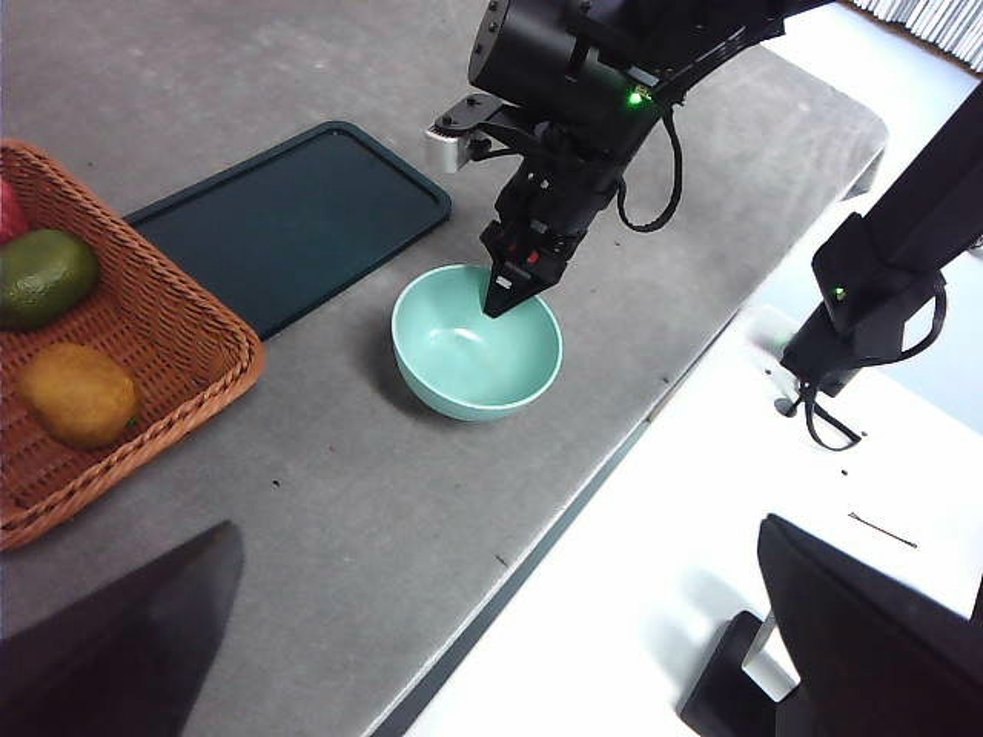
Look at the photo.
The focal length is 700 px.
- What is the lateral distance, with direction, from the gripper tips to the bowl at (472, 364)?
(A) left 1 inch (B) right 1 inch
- A
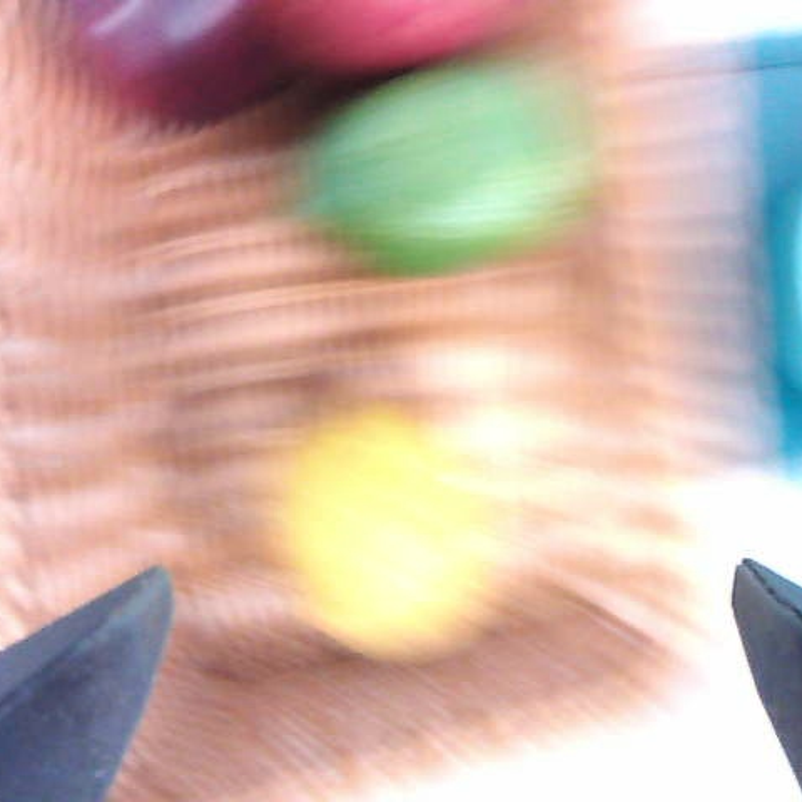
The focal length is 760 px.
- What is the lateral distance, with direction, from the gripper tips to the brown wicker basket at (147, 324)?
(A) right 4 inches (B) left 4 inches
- B
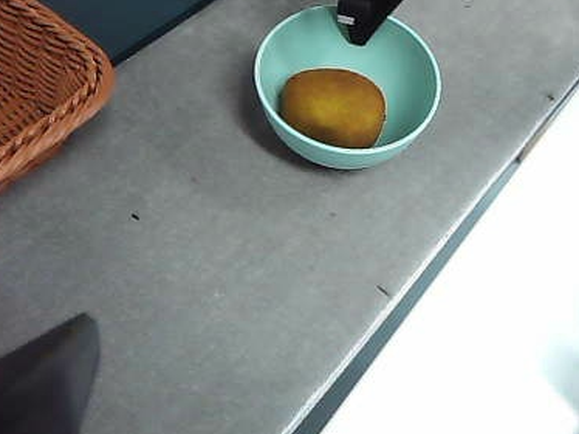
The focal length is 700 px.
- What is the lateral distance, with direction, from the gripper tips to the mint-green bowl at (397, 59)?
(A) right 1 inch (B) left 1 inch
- A
